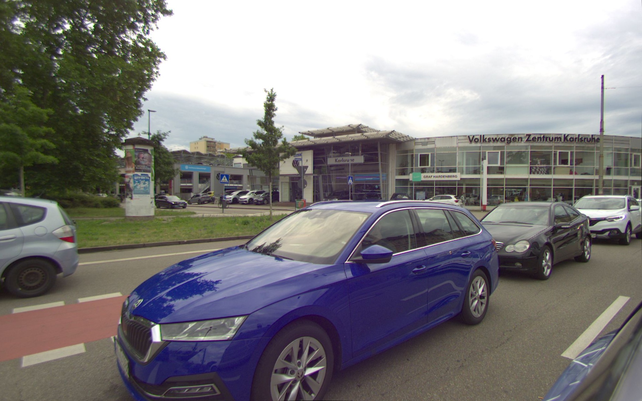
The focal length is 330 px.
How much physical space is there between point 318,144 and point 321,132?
1054 centimetres

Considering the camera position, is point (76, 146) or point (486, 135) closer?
point (76, 146)

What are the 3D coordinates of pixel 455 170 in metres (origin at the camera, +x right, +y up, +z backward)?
(15.61, 2.86, -37.23)

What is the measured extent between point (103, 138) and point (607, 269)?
31.1m

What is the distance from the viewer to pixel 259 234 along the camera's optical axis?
12.2 feet

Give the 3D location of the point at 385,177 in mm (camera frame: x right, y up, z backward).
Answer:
(7821, 2055, -37838)

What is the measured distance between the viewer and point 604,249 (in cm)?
937

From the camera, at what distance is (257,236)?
12.3 feet

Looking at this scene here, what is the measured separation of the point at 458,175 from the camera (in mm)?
33465

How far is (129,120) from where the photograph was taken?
25.5 meters

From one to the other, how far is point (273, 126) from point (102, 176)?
44.0ft

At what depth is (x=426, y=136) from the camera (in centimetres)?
3513

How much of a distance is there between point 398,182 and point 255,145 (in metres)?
23.6

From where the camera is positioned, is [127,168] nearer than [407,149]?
Yes

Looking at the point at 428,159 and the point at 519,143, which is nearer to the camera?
the point at 519,143

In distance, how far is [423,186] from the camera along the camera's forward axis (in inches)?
1616

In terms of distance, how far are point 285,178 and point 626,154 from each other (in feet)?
127

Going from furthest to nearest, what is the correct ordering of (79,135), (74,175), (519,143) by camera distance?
(519,143) > (79,135) > (74,175)

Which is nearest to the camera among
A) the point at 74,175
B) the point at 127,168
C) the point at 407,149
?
the point at 127,168

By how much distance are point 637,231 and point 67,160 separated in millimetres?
31295

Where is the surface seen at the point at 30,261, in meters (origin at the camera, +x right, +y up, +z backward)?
(-4.27, -0.93, -4.96)

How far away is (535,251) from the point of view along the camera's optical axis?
581cm

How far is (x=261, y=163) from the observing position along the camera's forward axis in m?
17.1
